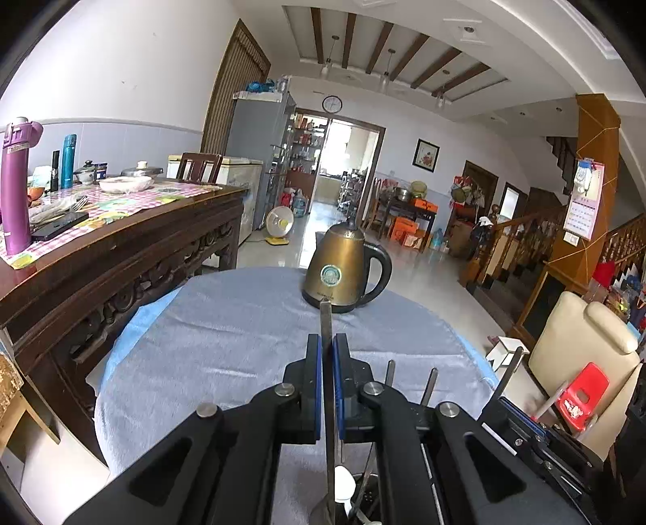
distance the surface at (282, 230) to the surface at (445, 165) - 12.4 ft
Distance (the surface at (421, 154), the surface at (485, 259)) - 8.6 ft
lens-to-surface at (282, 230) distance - 9.0 ft
